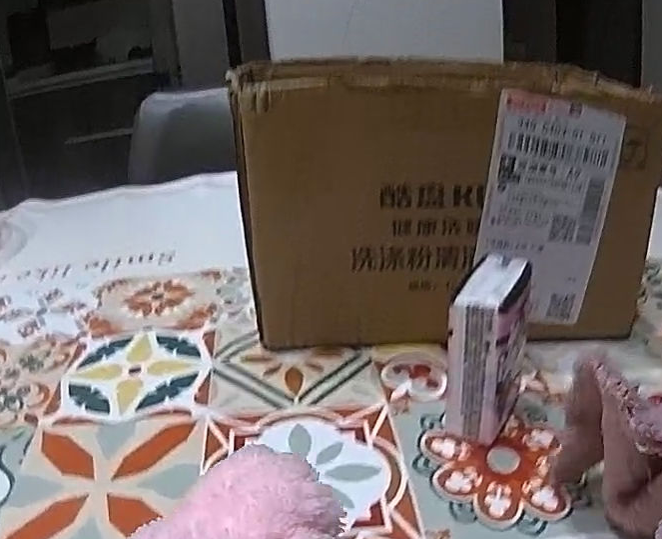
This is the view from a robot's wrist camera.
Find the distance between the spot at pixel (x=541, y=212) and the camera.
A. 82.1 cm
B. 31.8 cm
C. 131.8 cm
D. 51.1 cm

B

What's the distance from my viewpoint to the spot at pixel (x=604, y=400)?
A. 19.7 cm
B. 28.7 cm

A

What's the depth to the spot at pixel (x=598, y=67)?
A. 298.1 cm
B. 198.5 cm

A

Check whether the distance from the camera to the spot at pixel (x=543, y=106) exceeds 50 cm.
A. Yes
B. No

B

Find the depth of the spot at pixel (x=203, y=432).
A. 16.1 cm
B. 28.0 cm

B

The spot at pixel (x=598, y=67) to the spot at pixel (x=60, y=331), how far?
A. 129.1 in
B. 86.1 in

A

